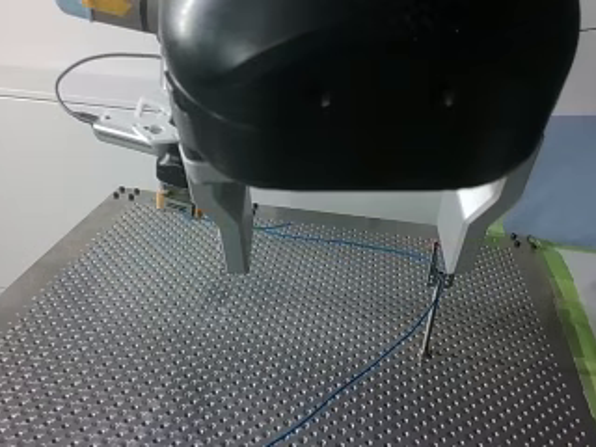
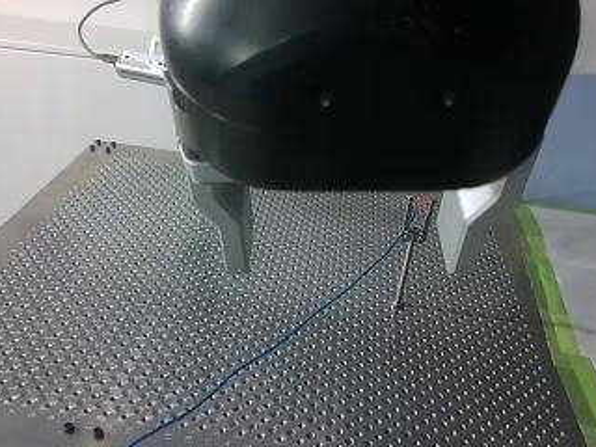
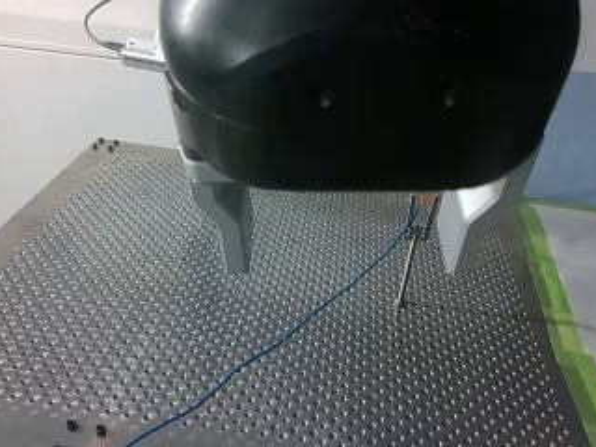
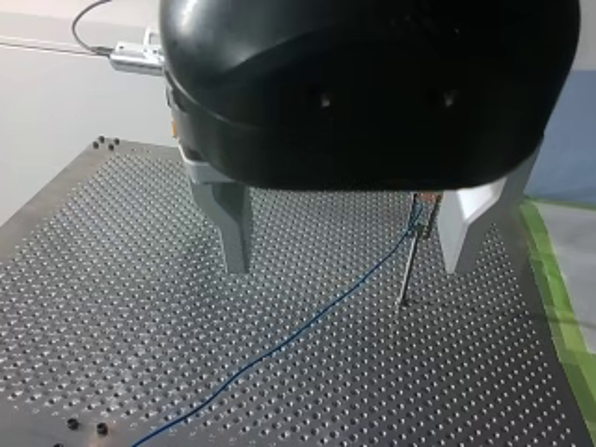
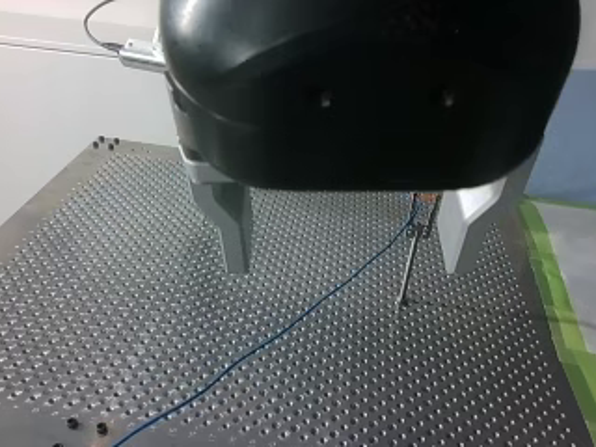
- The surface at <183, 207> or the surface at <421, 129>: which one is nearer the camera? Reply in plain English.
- the surface at <421, 129>
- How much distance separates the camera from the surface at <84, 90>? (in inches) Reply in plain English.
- About 62.6 inches from the camera.
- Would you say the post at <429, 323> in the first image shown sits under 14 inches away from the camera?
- no
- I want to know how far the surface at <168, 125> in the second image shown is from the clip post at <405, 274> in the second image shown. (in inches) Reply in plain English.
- ~41.4 inches
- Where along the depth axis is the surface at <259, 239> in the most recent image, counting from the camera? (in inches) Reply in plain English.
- Looks like 34.4 inches.
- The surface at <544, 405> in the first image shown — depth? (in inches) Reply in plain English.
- 26.3 inches from the camera.
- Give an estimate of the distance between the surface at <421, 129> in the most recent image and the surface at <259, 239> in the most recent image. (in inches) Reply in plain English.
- Close to 31.0 inches.
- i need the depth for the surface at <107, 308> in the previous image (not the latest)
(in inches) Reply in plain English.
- 27.9 inches or so.
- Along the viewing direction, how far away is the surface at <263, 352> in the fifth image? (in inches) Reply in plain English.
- 26.1 inches or so.
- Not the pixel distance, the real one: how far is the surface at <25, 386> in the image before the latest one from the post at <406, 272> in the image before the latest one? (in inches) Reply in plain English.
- They're about 18.4 inches apart.
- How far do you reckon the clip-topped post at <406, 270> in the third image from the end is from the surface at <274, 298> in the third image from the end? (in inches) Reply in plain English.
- The distance is about 7.1 inches.
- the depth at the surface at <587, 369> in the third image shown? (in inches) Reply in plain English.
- Maybe 27.2 inches.
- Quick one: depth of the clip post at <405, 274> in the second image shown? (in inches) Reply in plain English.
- Looks like 29.5 inches.
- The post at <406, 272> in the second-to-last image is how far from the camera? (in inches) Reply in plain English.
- 29.4 inches or so.
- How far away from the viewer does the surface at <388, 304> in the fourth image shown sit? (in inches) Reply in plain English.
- Maybe 30.0 inches.
